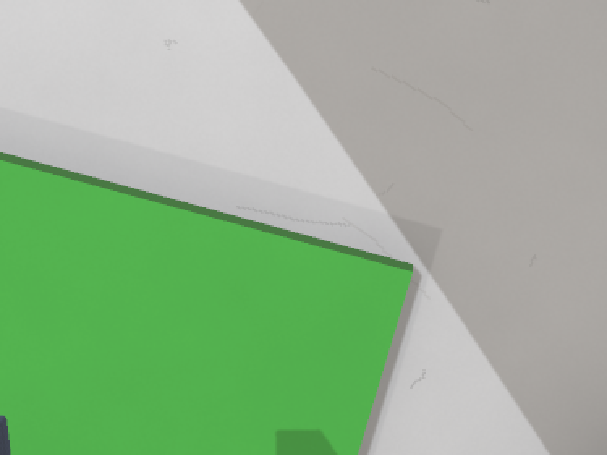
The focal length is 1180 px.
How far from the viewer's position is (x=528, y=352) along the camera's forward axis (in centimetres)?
26.8

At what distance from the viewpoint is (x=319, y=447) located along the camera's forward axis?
0.888ft

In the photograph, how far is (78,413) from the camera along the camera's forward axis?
27.2cm

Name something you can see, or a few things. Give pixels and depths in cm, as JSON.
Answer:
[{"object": "tile", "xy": [146, 374], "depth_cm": 26.9}]

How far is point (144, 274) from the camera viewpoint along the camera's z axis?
26.3 centimetres

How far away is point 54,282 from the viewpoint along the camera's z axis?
26.5 centimetres

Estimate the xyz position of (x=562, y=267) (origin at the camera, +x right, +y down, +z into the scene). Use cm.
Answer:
(5.9, 0.9, 26.3)

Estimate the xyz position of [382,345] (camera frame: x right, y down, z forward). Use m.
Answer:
(0.018, 0.026, 0.263)

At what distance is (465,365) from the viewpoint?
0.270 meters

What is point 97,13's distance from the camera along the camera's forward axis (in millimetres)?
256

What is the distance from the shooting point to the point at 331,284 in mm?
261
